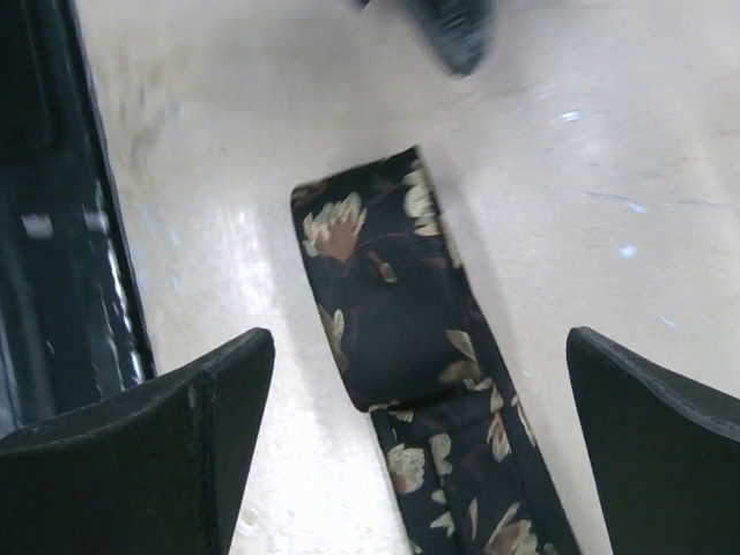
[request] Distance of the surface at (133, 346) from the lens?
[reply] 9.9 in
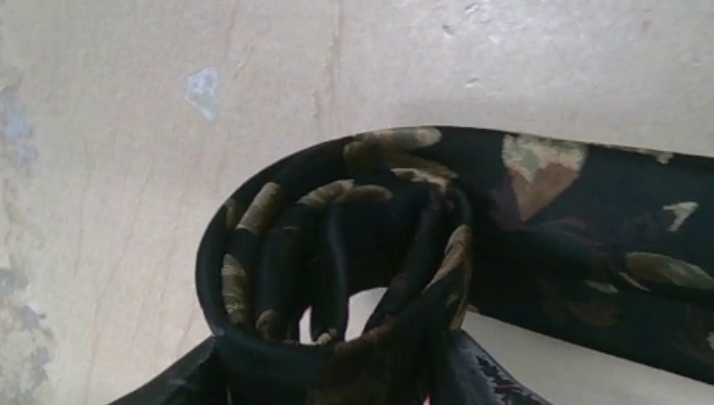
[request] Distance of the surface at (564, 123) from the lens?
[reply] 6.8 in
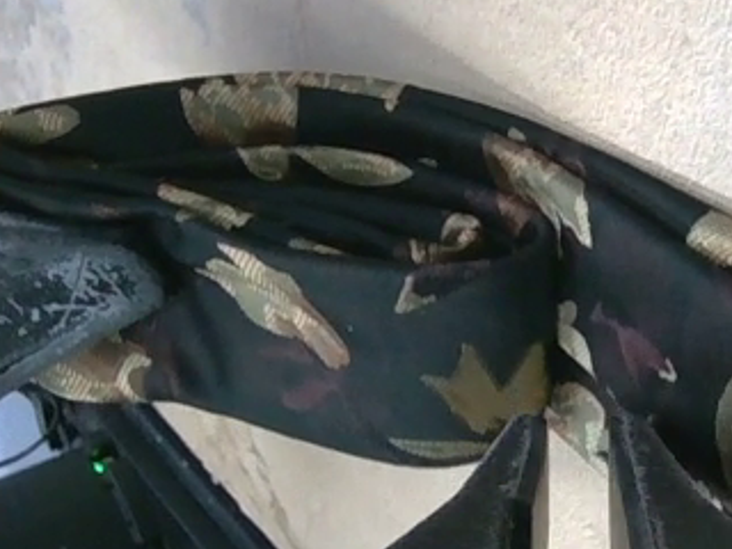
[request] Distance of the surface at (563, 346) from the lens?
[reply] 6.2 in
